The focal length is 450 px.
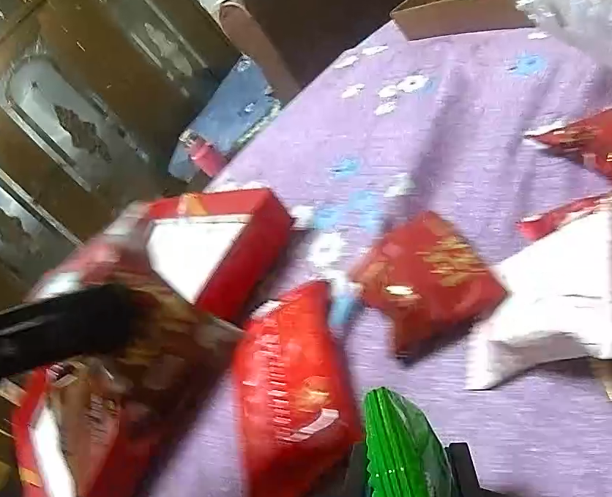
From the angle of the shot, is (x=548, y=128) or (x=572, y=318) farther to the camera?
(x=548, y=128)

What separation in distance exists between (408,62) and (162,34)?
3.20 m

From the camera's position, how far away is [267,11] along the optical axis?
4.059ft

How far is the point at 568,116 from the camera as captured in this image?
0.21m

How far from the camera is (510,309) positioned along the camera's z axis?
5.56 inches

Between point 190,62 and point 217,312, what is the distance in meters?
3.34

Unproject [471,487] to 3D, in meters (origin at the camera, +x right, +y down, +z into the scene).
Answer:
(0.034, 0.050, 0.081)

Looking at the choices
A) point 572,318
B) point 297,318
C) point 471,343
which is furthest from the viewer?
point 297,318

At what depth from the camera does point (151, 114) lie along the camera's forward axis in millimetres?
3063

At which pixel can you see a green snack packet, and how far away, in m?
(409, 487), 0.079 m

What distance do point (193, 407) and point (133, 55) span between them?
3.29 meters

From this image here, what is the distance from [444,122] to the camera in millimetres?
267

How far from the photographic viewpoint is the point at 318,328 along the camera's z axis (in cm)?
20.0

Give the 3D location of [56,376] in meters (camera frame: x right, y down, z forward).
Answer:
(-0.170, 0.072, 0.257)

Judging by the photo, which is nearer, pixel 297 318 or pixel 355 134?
pixel 297 318

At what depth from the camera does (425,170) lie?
0.24 metres

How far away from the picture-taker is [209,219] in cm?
36.7

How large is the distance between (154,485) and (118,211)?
3.13 meters
